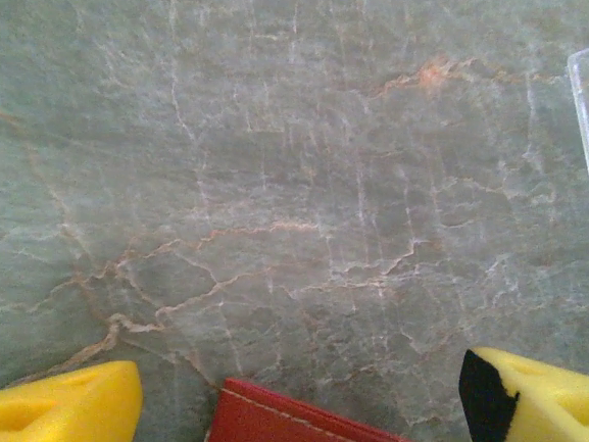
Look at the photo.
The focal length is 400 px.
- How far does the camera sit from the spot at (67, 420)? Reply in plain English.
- Along the camera's viewing axis, the spot at (67, 420) is 6.7 cm out.
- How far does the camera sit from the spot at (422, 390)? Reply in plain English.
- Along the camera's viewing axis, the spot at (422, 390) is 14.7 cm out.
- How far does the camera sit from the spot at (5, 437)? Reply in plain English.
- Along the camera's viewing axis, the spot at (5, 437) is 6.0 cm out.
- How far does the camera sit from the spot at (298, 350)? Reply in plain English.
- Along the camera's viewing axis, the spot at (298, 350) is 13.0 cm out.
